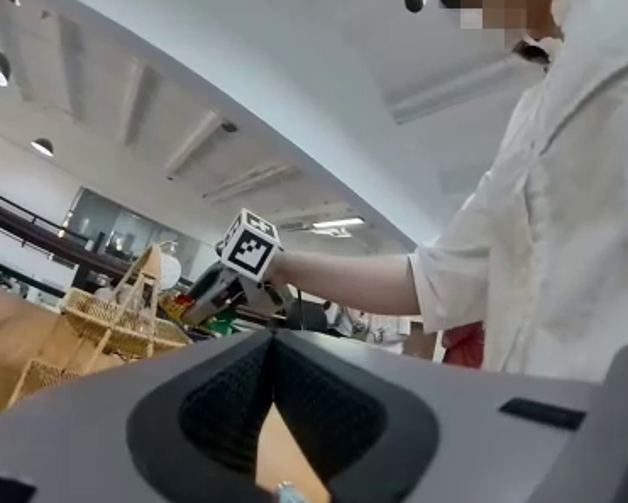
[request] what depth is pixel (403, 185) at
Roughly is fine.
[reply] 288 cm
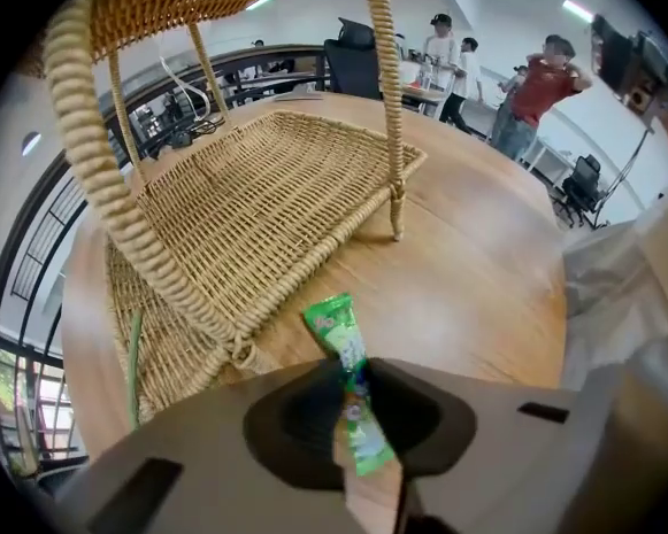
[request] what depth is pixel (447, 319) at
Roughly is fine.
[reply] 11 cm
